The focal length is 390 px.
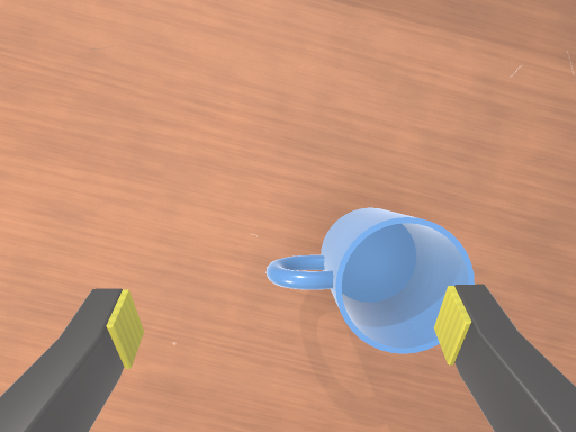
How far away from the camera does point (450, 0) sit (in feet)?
0.859

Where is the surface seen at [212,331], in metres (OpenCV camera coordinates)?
(-0.055, 0.083, 0.279)

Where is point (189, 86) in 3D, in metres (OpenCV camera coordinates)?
(-0.068, -0.089, 0.265)

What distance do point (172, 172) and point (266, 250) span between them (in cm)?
8.5

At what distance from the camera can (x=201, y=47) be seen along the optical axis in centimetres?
26.3

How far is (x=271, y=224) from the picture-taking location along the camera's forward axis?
273 millimetres

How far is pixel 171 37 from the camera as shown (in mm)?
262

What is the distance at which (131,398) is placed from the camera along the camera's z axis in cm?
28.2

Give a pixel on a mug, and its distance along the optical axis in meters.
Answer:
(383, 276), 0.273 meters

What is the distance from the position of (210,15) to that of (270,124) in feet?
0.272

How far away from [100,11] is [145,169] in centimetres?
10.9

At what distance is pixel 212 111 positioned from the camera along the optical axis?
266 millimetres

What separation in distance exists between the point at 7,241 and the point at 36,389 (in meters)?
0.228

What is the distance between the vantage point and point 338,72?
26.5 cm

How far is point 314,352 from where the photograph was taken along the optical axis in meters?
0.281
